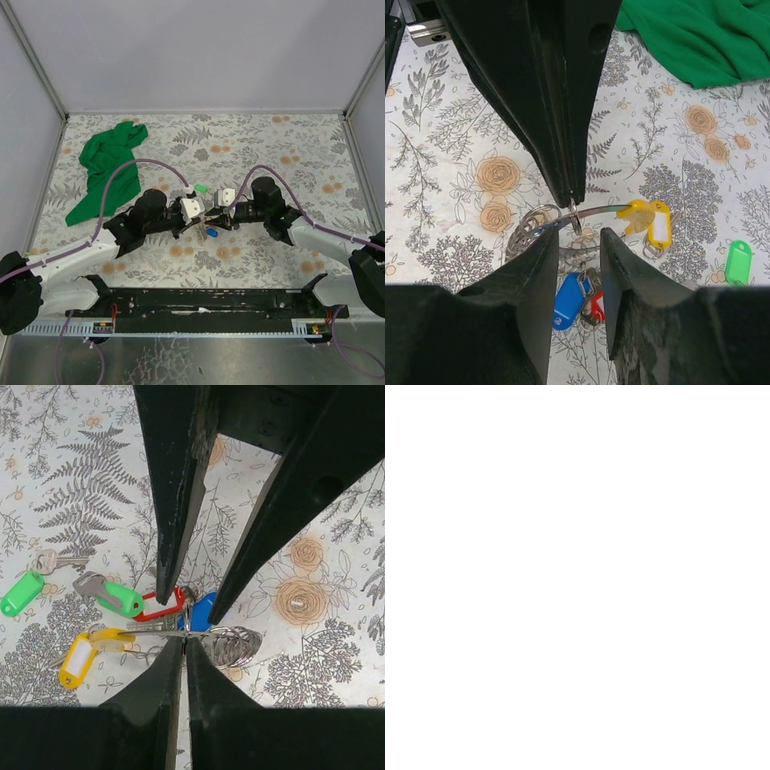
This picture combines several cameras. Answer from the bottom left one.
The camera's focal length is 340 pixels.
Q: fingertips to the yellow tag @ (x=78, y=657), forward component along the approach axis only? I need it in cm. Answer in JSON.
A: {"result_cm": 6.2}
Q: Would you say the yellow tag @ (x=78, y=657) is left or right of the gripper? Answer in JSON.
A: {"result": "left"}
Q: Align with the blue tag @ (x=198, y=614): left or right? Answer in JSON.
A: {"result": "right"}
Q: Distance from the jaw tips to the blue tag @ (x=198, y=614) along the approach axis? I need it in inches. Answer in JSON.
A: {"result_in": 3.4}
